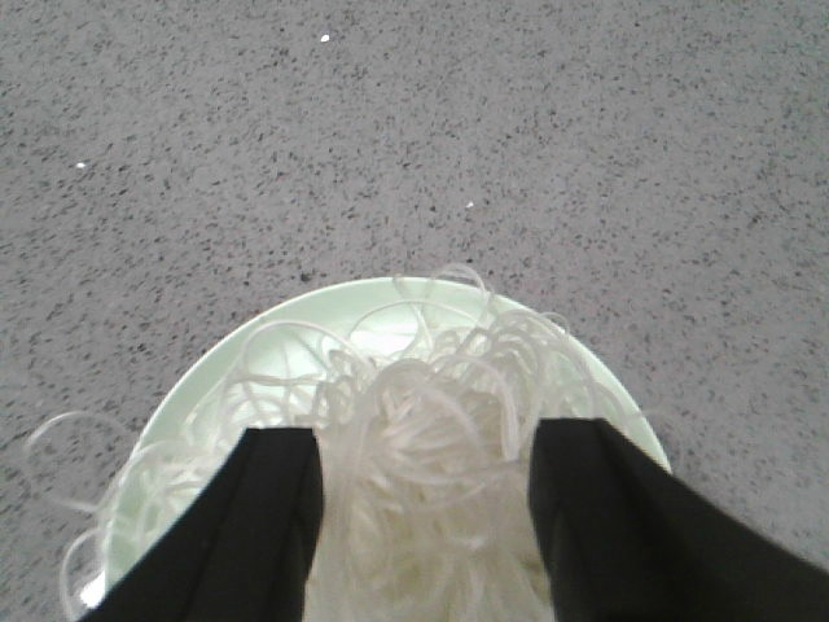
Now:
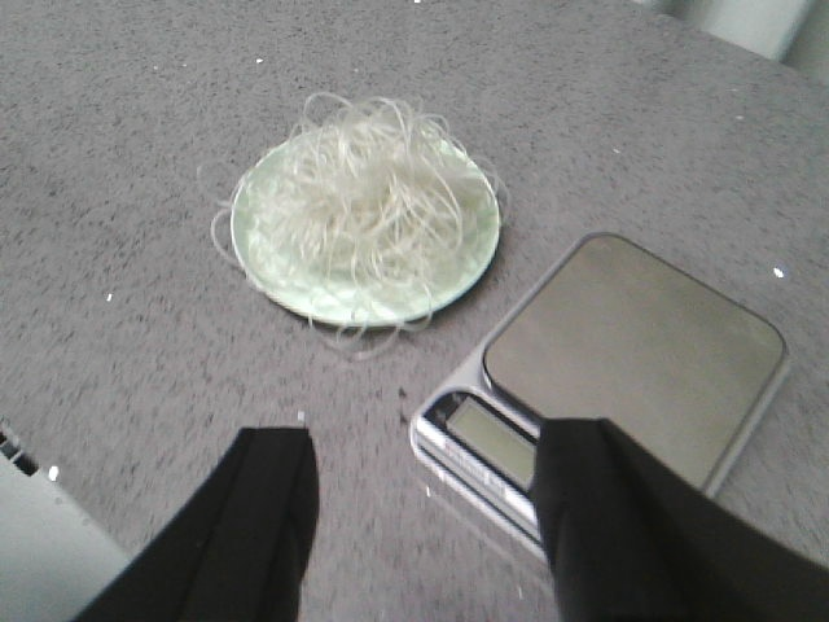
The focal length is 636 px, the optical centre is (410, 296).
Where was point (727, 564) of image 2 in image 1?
on the gripper
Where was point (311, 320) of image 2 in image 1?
out of view
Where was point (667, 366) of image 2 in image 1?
out of view
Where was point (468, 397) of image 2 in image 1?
out of view
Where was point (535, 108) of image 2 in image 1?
[729, 214]
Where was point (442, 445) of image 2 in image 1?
out of view
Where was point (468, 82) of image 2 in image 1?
[595, 156]
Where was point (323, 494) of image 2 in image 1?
out of view
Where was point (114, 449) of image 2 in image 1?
out of view
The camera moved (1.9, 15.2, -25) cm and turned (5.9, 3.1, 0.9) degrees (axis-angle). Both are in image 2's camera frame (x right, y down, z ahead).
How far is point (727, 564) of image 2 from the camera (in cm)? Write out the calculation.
Same point in image 1: it moves with the camera, so can't triangulate
Depth by eye: about 7.2 cm
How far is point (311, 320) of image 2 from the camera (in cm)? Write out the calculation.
Same point in image 1: out of view, so can't triangulate
Depth by eye: about 41.7 cm
